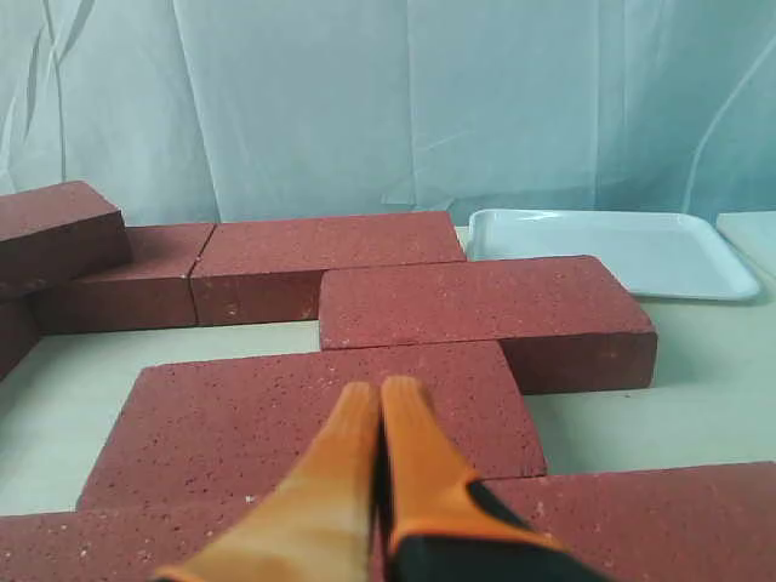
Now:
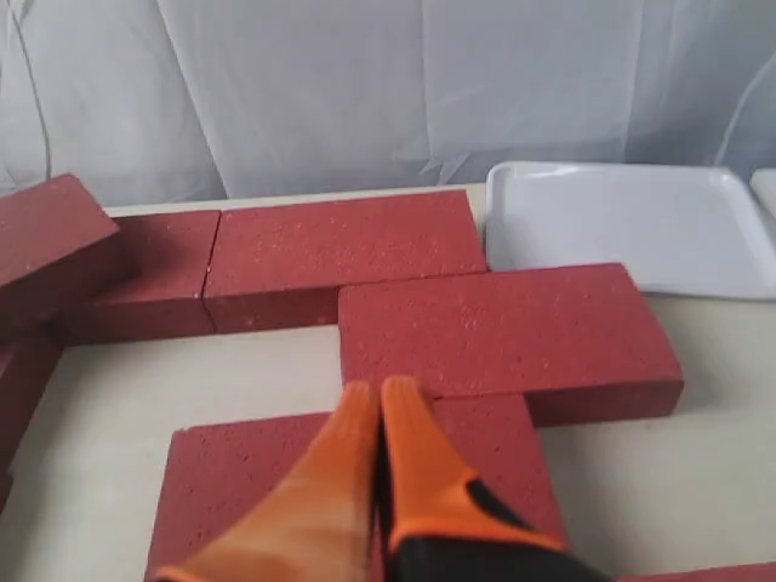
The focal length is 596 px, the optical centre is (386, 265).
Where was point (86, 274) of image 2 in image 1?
[80, 250]
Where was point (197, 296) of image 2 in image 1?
[183, 276]
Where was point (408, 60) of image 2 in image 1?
[395, 108]
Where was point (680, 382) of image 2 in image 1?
[653, 337]
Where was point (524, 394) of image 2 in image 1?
[499, 341]
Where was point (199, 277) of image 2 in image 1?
[188, 264]
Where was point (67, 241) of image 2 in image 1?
[67, 218]
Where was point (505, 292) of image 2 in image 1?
[481, 274]
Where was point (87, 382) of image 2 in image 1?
[63, 360]
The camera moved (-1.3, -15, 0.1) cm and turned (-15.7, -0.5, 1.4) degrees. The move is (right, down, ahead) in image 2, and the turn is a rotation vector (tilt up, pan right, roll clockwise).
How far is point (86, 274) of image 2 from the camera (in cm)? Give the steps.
Match in image 1: (80, 250)
Lens distortion: small
Without the rotation = (80, 250) rotated by (15.7, 0.5, -1.4) degrees = (71, 90)
Shift in y = 90 - 274 = -184 px
Pixels from centre = 90 - 265 = -175 px
Depth = (focal length * move down - pixels from centre * move ahead) / shift = (596 * (-15) - (-175) * 0.1) / (-184) = (-8940 - (-17.5)) / (-184) = -8922.5 / (-184) = 48.5 cm
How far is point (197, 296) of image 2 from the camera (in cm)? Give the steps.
Match in image 1: (183, 276)
Lens distortion: small
Without the rotation = (183, 276) rotated by (15.7, 0.5, -1.4) degrees = (181, 115)
Shift in y = 115 - 296 = -181 px
Pixels from centre = 115 - 265 = -150 px
Depth = (focal length * move down - pixels from centre * move ahead) / shift = (596 * (-15) - (-150) * 0.1) / (-181) = (-8940 - (-15)) / (-181) = -8925 / (-181) = 49.3 cm
